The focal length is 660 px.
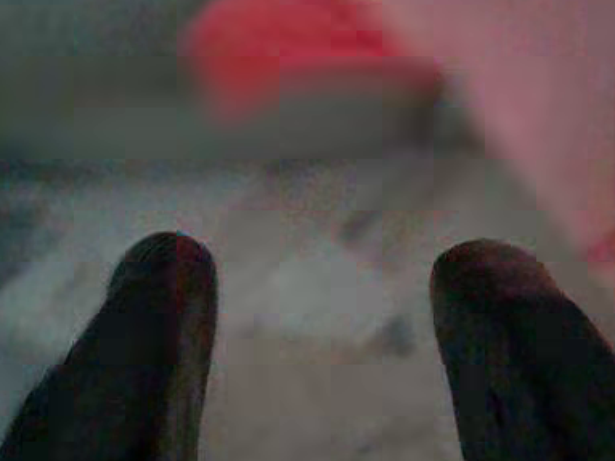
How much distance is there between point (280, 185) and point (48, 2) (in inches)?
16.56

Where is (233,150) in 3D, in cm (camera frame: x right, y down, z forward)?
(-8.8, -9.4, 76.5)

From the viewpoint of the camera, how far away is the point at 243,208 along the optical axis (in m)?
0.890

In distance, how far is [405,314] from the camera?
0.784m

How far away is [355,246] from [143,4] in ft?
1.367

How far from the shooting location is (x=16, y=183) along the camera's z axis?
81.0 cm

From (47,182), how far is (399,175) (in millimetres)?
446

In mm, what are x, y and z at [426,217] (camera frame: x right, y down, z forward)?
(148, -16, 831)

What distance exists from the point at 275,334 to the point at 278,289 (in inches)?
2.30

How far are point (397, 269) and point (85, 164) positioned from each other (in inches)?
15.60

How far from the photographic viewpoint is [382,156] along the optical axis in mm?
841

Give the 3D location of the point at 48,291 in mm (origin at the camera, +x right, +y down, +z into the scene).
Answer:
(-358, 84, 886)

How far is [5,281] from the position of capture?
0.909 m

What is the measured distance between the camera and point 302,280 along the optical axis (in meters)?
0.828

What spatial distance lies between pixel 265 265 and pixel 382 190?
0.598 feet

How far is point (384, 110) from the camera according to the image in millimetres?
732

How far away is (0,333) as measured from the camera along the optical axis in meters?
0.870

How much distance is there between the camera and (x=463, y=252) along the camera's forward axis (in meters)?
0.095
